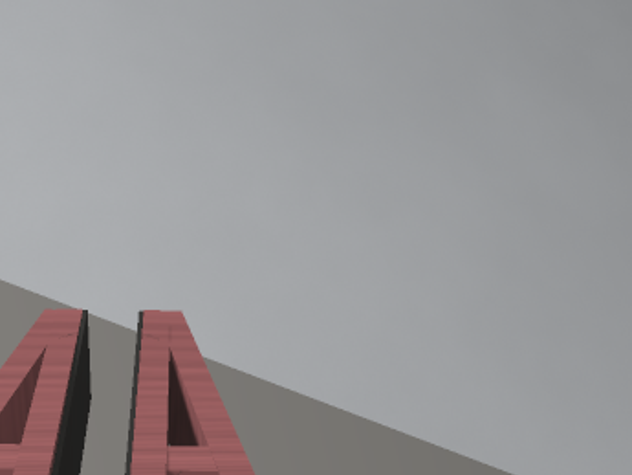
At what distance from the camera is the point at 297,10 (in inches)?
11.12

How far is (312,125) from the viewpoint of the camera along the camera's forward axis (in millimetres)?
262

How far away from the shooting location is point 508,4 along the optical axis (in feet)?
1.112

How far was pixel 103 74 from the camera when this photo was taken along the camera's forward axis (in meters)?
0.233

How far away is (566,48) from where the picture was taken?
343mm

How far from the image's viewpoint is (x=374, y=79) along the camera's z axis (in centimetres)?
28.4

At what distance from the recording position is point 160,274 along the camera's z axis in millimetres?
213

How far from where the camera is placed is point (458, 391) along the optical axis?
24.2 centimetres

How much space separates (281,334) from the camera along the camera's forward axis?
0.223m
